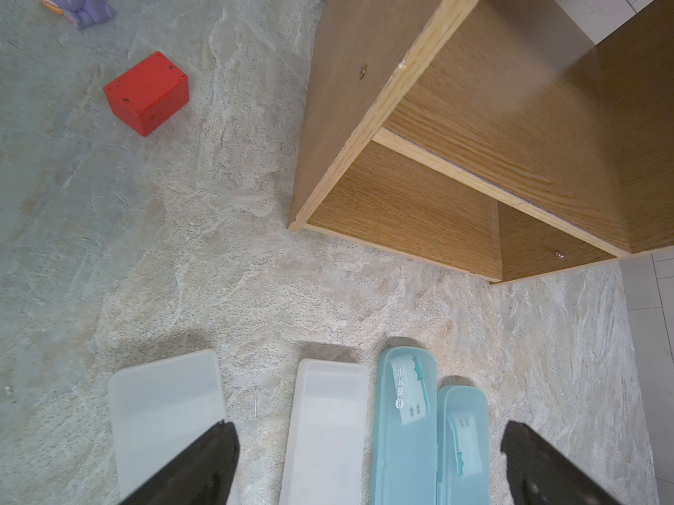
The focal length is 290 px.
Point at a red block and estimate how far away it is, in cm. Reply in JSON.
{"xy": [147, 93], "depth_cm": 23.2}
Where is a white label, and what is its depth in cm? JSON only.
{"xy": [410, 402], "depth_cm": 31.1}
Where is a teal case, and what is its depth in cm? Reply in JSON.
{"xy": [404, 459], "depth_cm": 29.8}
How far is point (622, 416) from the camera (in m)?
0.557
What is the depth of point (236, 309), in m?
0.260
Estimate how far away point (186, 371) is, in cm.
21.4
